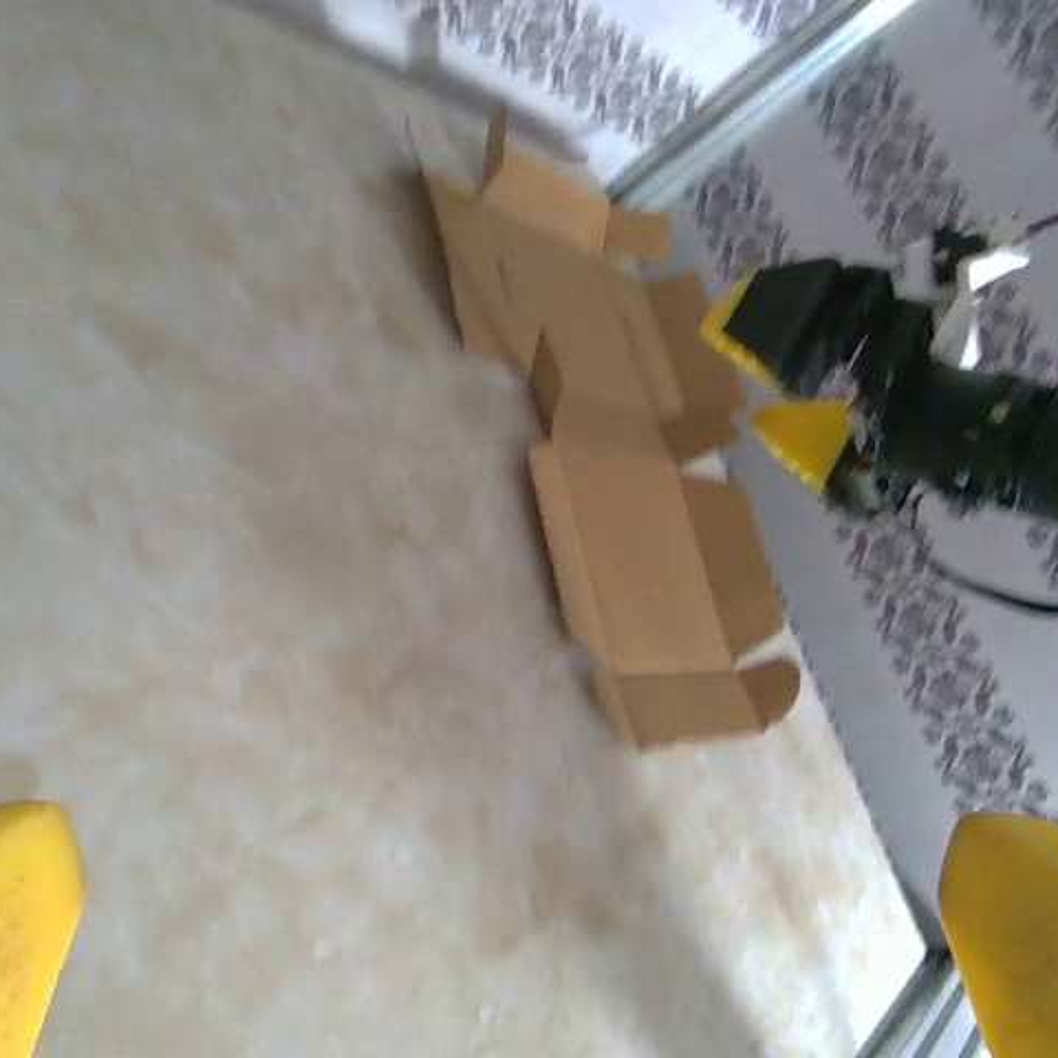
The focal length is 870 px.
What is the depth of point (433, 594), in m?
0.432
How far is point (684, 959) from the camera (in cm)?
45.2
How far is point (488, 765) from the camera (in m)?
0.411
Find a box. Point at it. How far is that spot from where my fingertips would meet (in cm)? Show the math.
Where the fingertips would meet: at (510, 852), depth ≈ 9.4 cm
Box: at (666, 589), depth ≈ 58.3 cm
Ahead = object depth - fingertip depth = 58.3 - 9.4 = 48.9 cm
Right of the fingertips ≈ 10.9 cm
Down from the fingertips ≈ 0.1 cm
Straight-line distance = sqrt(ahead^2 + right^2 + down^2) = sqrt(48.9^2 + 10.9^2 + 0.1^2) = 50.1 cm
